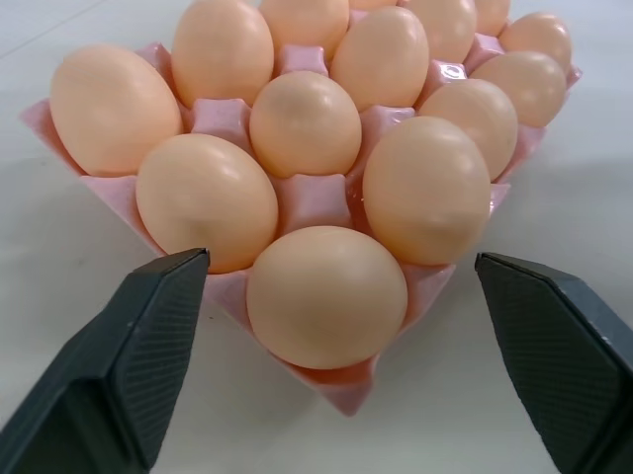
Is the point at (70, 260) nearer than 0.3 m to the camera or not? yes
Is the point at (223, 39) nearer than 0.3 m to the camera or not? yes
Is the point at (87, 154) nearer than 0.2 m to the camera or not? yes
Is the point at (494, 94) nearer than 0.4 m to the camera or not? yes
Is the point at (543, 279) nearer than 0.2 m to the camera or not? yes
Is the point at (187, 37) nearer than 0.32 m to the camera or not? yes
